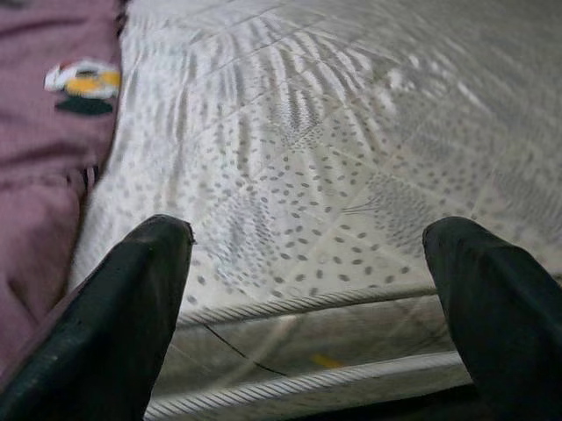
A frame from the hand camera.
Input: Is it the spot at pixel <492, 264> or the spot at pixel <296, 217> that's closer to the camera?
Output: spot at pixel <492, 264>
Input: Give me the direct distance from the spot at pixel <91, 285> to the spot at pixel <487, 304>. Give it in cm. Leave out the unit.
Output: 7.7
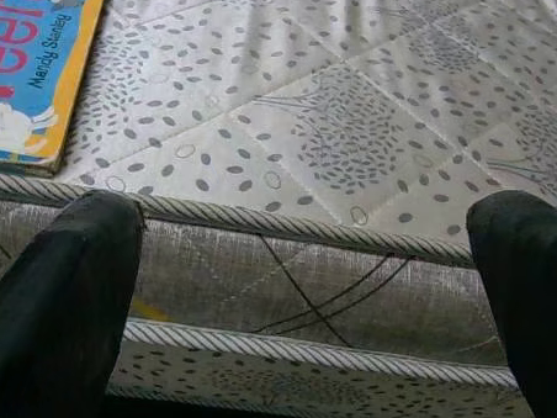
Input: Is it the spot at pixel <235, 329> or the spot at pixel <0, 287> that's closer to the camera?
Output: spot at pixel <0, 287>
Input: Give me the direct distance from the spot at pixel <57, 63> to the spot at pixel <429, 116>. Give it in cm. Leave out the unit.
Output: 22.7
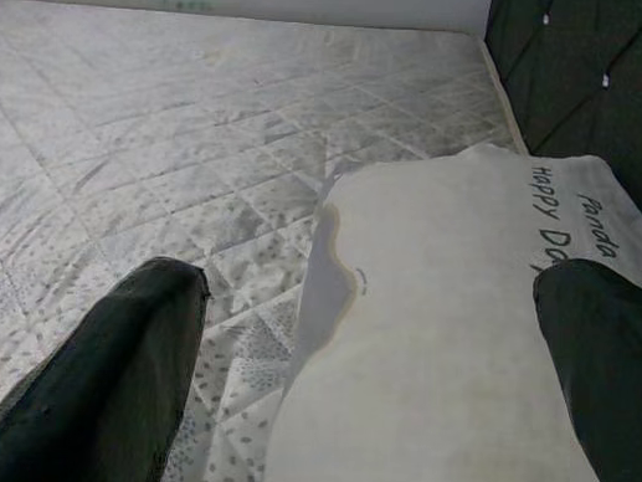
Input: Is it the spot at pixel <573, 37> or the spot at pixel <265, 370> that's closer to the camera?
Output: spot at pixel <265, 370>
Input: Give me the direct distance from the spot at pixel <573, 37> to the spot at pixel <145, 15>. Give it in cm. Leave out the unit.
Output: 99.7
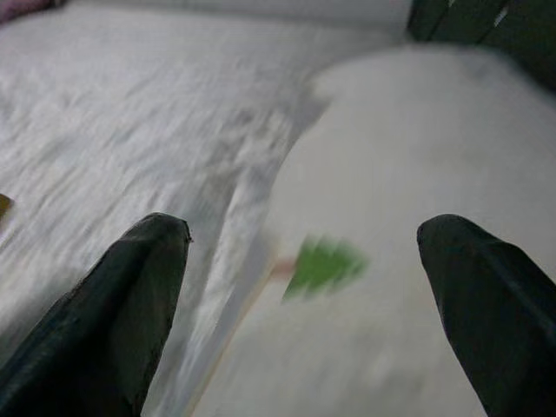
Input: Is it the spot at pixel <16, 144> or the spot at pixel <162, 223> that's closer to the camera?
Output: spot at pixel <162, 223>
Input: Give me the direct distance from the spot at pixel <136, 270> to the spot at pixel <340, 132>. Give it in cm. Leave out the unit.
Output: 27.0
